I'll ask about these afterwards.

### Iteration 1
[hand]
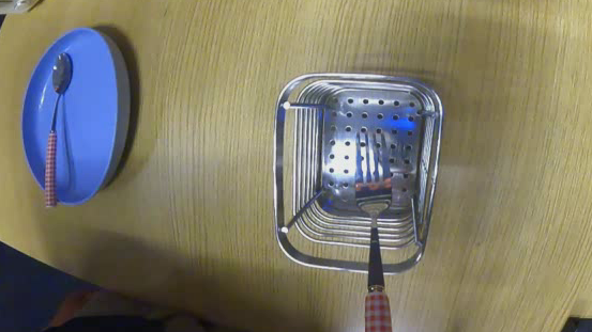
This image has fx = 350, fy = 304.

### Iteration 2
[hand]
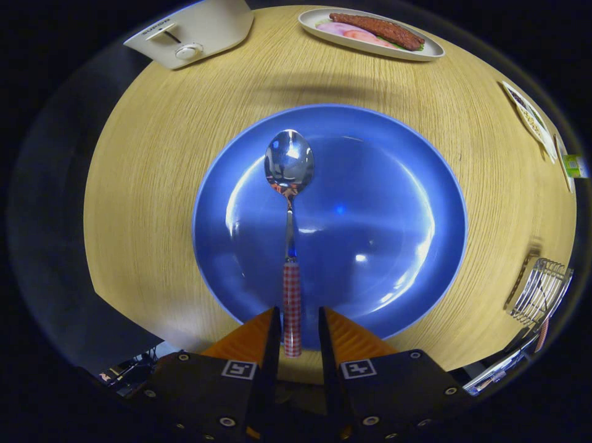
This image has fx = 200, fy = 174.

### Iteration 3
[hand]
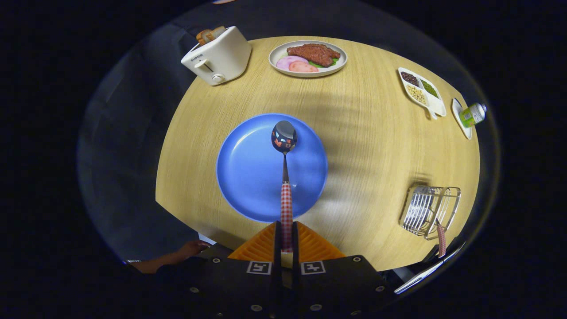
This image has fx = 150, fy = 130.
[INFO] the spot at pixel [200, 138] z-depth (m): 0.315
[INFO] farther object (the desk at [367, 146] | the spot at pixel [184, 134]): spot at pixel [184, 134]
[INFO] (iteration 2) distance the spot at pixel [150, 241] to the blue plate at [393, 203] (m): 0.248
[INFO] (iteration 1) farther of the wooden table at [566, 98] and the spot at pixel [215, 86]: spot at pixel [215, 86]
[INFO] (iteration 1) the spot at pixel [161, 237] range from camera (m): 0.339
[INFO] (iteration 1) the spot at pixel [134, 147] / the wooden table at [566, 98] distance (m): 0.376
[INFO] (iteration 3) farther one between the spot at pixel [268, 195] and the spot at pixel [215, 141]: spot at pixel [215, 141]
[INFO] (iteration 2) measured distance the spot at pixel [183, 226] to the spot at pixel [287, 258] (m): 0.115
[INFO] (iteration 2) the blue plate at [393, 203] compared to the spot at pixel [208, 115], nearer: blue plate at [393, 203]
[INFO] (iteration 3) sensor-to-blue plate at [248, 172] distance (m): 0.268
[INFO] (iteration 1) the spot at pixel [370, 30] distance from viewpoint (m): 0.240
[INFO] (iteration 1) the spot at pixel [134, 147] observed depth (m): 0.325
